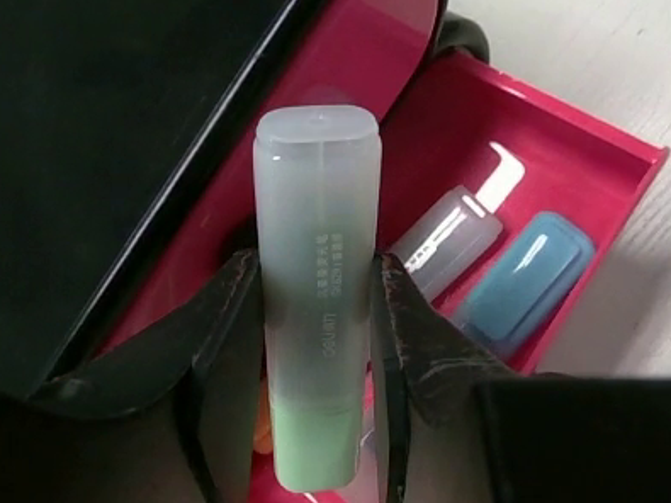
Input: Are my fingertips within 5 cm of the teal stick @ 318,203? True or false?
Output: true
